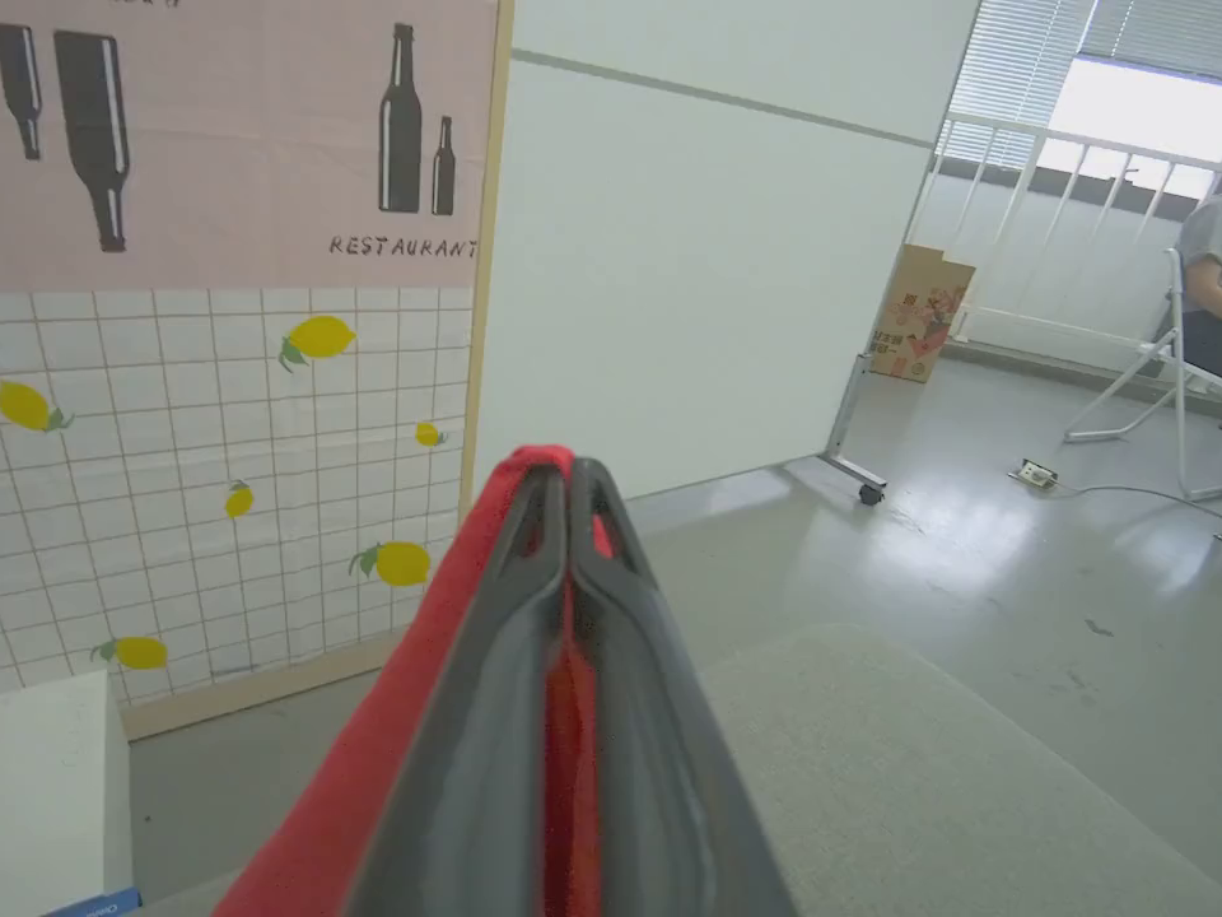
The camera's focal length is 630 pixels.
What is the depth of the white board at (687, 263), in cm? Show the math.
Physical span ≈ 80.0 cm
Endpoints: (640, 493), (721, 103)
Span in pixels = √((721 - 640)² + (493 - 103)²) = 398 px
Depth = focal length · physical span / span in pixels = 630 · 80.0 / 398 = 126.6 cm
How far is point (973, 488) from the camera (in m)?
1.89
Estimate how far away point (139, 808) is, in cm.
73.3
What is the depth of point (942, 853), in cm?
44.8
